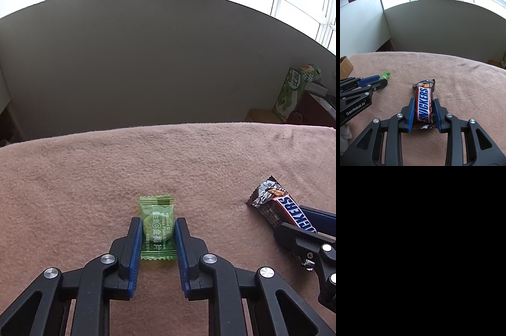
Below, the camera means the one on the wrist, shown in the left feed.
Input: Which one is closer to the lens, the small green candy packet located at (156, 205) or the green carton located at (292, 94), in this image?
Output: the small green candy packet
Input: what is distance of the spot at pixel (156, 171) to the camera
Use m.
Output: about 0.158 metres
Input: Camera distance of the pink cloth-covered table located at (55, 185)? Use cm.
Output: about 13.7 centimetres
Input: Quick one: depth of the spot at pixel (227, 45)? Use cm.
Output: about 52.4 centimetres
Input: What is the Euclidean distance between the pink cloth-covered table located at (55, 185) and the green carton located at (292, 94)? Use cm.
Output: about 88.2 centimetres
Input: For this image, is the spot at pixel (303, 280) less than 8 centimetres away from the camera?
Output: no
